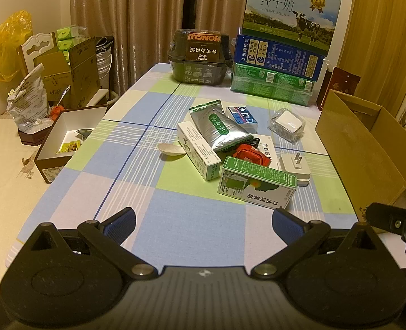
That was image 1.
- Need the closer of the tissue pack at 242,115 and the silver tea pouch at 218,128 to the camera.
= silver tea pouch
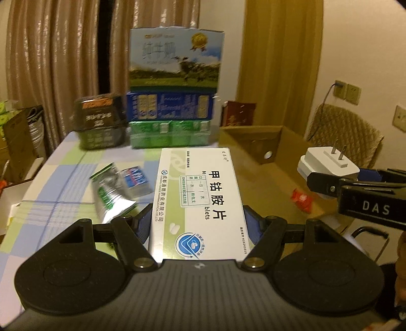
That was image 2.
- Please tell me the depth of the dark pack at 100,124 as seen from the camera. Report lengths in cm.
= 53.3
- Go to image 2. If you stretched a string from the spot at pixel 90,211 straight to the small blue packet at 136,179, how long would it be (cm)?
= 13.3
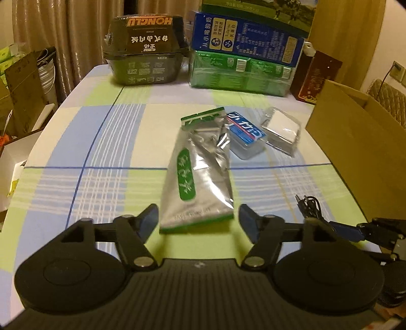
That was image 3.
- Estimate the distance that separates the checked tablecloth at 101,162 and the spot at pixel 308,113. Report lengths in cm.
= 49.4
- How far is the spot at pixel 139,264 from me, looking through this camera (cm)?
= 5.8
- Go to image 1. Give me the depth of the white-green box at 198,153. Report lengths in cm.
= 34.9
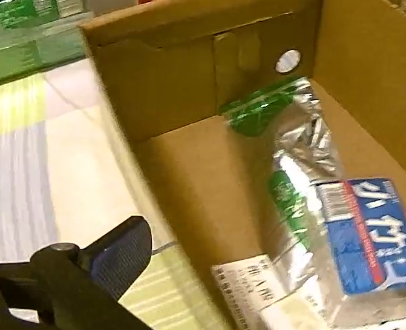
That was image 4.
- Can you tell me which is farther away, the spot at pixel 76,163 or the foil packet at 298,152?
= spot at pixel 76,163
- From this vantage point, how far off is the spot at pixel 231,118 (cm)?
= 39.1
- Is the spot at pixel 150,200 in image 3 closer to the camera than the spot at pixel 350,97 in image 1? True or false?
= True.
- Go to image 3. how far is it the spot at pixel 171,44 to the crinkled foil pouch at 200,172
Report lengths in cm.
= 31.7
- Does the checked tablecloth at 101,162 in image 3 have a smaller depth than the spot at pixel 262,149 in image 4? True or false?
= True.
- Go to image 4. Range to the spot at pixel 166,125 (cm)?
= 39.0
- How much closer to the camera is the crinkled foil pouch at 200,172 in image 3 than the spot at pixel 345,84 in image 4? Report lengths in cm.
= 18.4
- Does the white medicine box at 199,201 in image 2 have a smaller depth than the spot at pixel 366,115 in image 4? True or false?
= True.
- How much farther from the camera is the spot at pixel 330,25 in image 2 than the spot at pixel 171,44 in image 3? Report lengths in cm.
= 27.4
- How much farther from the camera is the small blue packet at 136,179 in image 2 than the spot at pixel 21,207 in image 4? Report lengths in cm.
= 6.8
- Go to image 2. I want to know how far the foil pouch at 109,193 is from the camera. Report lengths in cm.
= 34.9
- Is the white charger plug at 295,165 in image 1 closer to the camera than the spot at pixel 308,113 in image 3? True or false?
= True.
